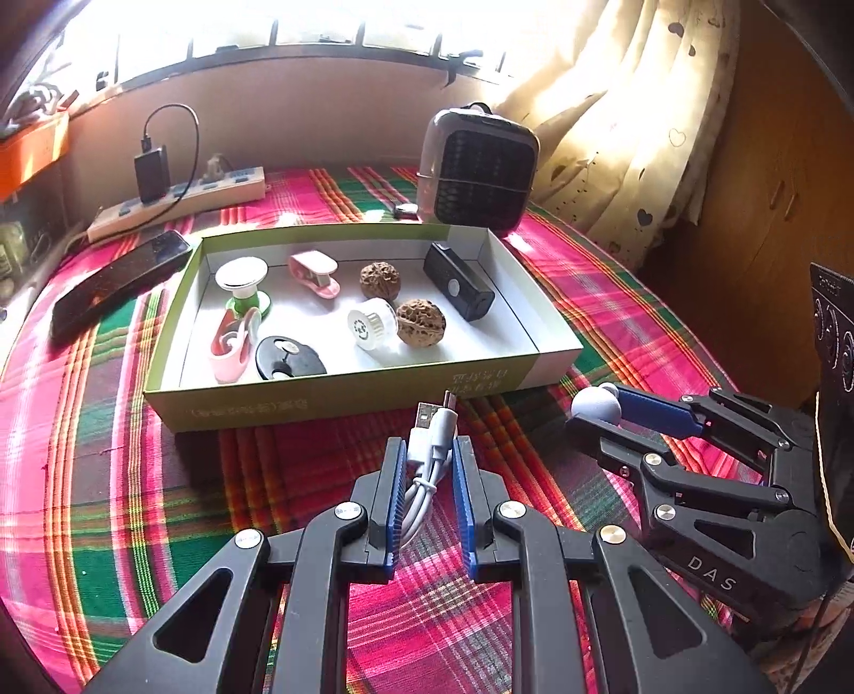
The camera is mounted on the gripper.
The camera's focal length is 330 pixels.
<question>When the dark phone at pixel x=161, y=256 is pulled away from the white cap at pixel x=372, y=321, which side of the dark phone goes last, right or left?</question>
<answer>Right</answer>
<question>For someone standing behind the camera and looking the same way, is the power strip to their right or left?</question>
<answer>Left</answer>
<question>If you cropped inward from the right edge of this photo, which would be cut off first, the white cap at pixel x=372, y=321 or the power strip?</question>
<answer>The white cap</answer>
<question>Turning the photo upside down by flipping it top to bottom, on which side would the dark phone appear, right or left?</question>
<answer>Left</answer>
